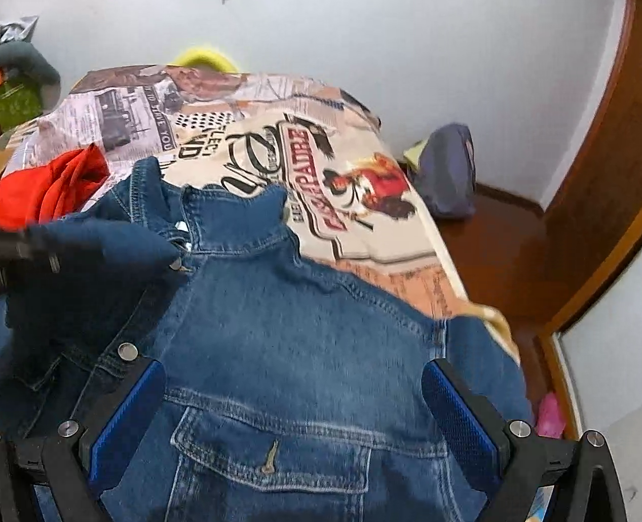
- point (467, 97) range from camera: 49.9 in
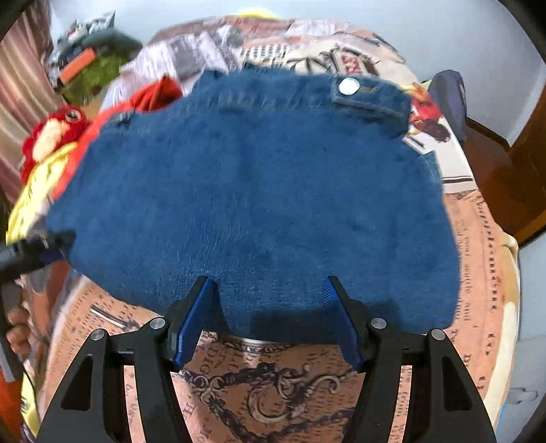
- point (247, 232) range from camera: 5.1 in
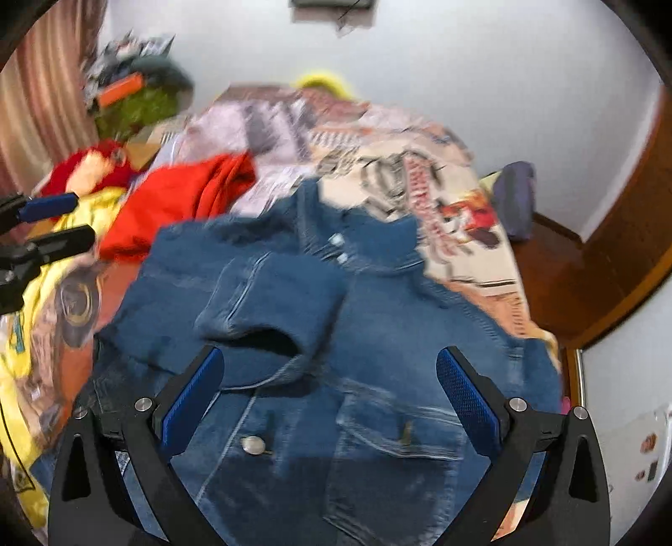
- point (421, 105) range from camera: 42.0 in
